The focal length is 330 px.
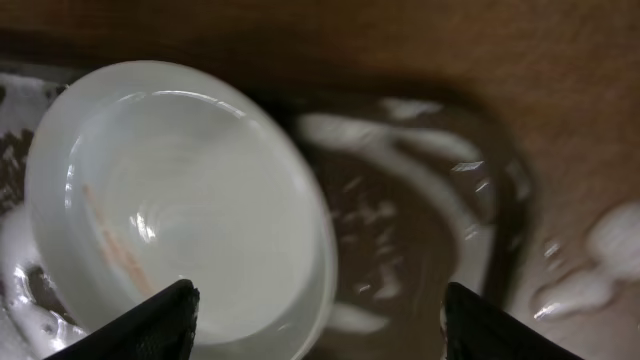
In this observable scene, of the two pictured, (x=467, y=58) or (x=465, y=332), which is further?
(x=467, y=58)

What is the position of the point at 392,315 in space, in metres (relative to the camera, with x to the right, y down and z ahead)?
(0.040, 0.073, 0.173)

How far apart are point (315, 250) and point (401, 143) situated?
0.239 ft

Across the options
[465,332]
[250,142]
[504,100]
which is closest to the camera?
[465,332]

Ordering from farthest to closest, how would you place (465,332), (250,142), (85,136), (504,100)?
1. (85,136)
2. (250,142)
3. (504,100)
4. (465,332)

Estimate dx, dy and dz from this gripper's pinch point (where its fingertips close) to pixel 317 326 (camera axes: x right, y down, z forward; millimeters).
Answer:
(0, 49, 90)

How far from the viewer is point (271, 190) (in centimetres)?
17.8

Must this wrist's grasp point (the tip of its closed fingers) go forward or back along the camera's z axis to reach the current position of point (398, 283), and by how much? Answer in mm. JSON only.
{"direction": "forward", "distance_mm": 76}

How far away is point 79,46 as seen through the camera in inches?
7.95

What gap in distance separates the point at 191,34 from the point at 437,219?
0.167 m

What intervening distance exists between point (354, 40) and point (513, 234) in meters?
0.122

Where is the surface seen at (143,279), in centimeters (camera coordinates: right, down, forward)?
(-11.3, 6.5, 20.9)

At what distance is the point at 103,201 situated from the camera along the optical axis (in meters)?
0.206

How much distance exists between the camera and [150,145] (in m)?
0.190

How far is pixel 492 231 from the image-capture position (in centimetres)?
15.6

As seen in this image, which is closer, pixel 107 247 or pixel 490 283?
pixel 490 283

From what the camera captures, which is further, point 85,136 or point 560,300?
point 85,136

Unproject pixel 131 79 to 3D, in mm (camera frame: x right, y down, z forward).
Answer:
(-102, -55, 178)

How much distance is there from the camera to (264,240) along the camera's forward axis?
184mm

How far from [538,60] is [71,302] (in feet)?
0.996

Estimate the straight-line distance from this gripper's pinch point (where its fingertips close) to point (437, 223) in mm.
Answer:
90

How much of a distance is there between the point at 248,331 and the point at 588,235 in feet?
0.613

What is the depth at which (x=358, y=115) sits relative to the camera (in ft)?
0.537

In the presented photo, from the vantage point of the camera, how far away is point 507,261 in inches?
6.17

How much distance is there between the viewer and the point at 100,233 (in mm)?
210

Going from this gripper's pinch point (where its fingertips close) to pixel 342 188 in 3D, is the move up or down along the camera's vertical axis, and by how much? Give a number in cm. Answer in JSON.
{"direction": "up", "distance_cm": 3.0}

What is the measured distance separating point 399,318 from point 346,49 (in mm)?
143
